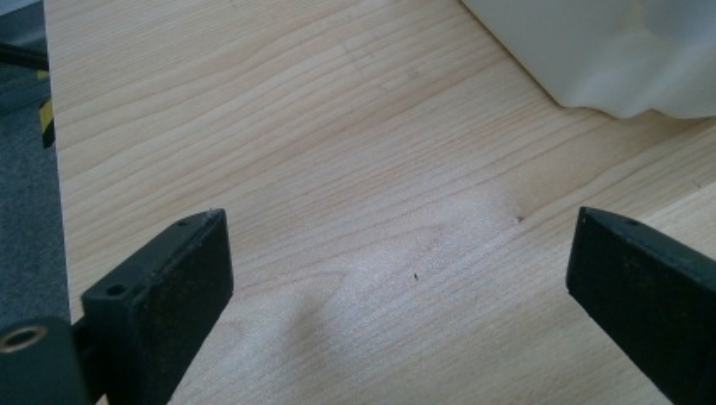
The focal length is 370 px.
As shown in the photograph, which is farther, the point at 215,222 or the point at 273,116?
the point at 273,116

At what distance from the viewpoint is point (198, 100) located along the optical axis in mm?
182

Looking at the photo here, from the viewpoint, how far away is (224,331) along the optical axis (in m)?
0.133

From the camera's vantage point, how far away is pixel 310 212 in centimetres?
14.9

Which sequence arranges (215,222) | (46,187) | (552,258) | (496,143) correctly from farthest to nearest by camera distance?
(46,187), (496,143), (552,258), (215,222)

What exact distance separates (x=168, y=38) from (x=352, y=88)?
115 millimetres

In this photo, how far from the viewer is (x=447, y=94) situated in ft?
0.544

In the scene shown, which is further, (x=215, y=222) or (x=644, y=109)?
(x=644, y=109)

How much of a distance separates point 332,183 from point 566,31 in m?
0.103

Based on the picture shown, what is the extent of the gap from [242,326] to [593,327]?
0.120m

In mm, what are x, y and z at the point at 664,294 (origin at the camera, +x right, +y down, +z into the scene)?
(56, 17, 66)

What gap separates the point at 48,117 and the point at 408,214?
1.345 m

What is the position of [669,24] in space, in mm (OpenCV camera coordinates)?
(83, -48, 97)

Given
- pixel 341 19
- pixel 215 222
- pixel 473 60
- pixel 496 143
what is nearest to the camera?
pixel 215 222

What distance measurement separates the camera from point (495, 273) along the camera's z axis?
0.131 meters

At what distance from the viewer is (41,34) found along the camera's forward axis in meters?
1.248

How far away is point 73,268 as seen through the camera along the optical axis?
150 mm

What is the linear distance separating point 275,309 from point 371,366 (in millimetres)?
40

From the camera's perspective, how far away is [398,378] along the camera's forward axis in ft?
0.394

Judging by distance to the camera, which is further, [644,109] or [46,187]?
[46,187]

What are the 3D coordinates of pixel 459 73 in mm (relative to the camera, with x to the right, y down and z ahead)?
(47, -60, 170)

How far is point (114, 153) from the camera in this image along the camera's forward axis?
0.569ft

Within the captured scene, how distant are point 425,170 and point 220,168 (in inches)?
3.52
